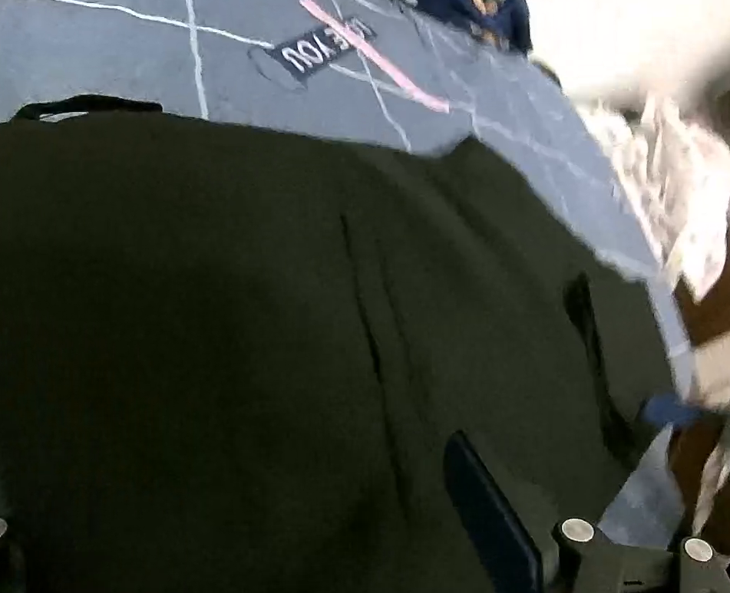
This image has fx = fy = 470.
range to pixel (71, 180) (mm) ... 95
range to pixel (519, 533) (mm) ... 73
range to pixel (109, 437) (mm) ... 82
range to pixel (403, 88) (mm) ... 314
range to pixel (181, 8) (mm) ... 203
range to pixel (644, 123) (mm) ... 1143
